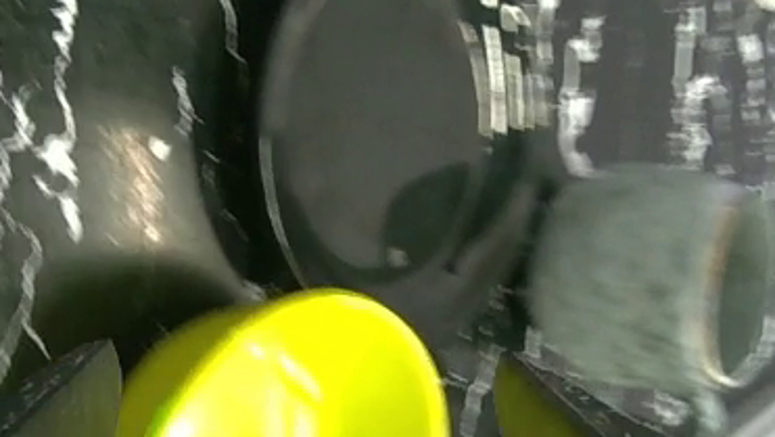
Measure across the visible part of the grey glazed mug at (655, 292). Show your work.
Actual size ≈ 9.2 cm
Edges: (620, 385), (702, 173)
Size in the image = √((702 - 620)² + (385 - 173)²) = 227 px
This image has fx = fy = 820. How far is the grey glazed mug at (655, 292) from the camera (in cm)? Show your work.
Depth = focal length · actual size / size in the image = 820 · 9.2 / 227 = 33.2 cm
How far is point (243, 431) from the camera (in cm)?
25.2
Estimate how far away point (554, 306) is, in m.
0.341
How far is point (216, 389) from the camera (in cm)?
24.3
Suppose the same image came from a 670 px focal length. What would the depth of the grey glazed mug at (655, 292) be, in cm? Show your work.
Depth = focal length · actual size / size in the image = 670 · 9.2 / 227 = 27.2 cm
